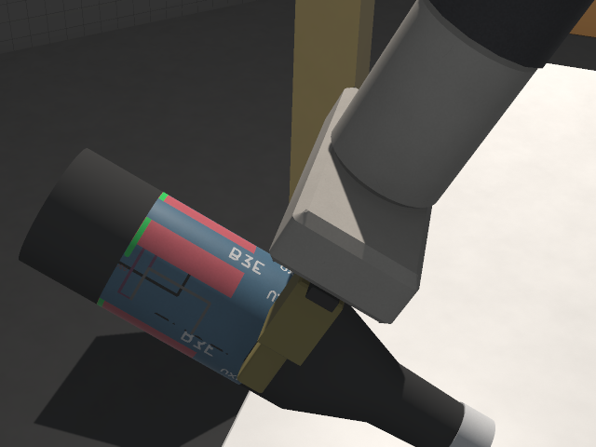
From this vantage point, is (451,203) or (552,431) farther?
(451,203)

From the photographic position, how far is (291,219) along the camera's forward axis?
1.143 feet

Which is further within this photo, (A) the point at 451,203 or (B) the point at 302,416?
(A) the point at 451,203

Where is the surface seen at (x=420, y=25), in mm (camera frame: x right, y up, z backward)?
(45, 72, -353)

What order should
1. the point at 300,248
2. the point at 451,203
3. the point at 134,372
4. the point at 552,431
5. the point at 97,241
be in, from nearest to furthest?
the point at 300,248, the point at 97,241, the point at 552,431, the point at 451,203, the point at 134,372

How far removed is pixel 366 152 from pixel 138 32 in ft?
9.21

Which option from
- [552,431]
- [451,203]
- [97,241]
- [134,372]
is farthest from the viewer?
[134,372]

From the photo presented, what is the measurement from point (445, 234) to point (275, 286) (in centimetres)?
53.6

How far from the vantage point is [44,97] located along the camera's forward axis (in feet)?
8.84

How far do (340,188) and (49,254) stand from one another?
5.35 inches

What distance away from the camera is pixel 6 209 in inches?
88.37

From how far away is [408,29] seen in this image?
359 millimetres

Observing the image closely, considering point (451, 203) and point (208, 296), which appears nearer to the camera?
point (208, 296)

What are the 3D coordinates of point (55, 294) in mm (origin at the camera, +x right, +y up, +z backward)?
(-503, -148, -1998)

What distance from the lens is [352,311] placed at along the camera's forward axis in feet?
1.47

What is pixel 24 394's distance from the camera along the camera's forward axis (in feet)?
5.79

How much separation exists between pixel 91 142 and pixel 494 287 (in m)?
1.80

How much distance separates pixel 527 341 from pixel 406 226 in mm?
480

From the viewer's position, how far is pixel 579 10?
339mm

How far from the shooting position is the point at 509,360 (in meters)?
0.80

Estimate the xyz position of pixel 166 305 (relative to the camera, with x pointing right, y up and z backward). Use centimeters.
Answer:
(-5.8, -3.6, -42.1)

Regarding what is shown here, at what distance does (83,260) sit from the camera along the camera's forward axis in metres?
0.42

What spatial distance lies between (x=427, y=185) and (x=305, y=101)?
3.937 ft
